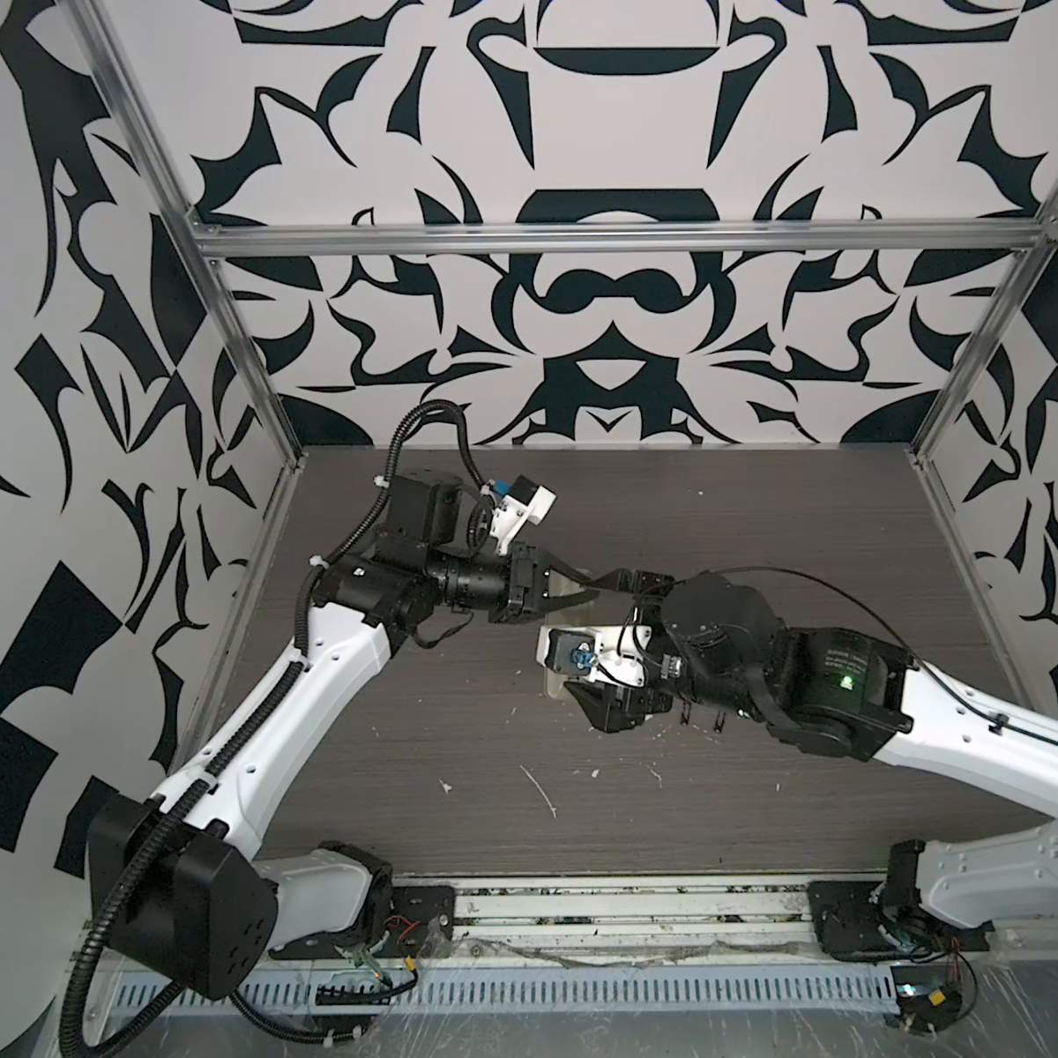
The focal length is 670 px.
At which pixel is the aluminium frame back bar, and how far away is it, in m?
(216, 241), 0.943 m
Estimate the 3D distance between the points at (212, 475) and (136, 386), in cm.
20.0
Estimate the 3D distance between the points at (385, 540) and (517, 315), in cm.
59.3
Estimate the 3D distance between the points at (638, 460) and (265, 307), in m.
0.69
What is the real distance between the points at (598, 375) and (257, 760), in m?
0.86
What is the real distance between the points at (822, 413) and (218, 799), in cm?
110.6
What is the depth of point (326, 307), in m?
1.05
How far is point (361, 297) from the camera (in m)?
1.03
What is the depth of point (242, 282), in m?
1.01
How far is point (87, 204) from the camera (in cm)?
76.7
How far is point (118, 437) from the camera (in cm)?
82.3
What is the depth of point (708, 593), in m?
0.47
